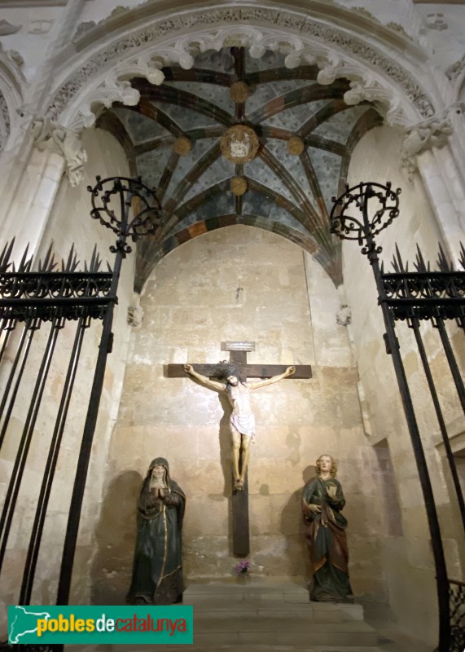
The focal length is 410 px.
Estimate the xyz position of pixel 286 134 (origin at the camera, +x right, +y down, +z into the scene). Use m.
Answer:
(0.96, -3.42, 7.27)

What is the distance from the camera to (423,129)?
4.47 metres

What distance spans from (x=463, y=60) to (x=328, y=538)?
19.1ft

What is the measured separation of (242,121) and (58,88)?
3386 millimetres

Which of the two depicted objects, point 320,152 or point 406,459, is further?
point 320,152

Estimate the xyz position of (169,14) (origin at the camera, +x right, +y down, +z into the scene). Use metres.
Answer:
(-0.84, -4.19, 5.47)

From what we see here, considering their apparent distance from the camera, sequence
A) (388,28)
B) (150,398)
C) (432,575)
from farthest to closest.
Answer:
(150,398) → (388,28) → (432,575)

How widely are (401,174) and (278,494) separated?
465cm

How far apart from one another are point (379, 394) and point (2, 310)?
16.5ft

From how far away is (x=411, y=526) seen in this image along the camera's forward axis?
4898 mm

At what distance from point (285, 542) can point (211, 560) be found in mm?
1031

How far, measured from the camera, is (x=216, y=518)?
5727mm

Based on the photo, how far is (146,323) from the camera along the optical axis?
7457 mm

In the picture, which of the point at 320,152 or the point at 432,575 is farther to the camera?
the point at 320,152

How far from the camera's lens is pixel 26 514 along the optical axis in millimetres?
3922

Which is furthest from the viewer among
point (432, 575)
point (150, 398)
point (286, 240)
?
point (286, 240)

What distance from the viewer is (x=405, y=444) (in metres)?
5.18

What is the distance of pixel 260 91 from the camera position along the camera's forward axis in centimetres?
688

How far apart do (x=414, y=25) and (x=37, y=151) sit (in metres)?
4.88

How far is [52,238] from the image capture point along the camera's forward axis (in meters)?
4.26

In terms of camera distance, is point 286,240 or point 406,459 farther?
point 286,240

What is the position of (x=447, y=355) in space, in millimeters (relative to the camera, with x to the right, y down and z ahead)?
(1339, 185, 2531)

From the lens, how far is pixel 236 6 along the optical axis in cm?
552
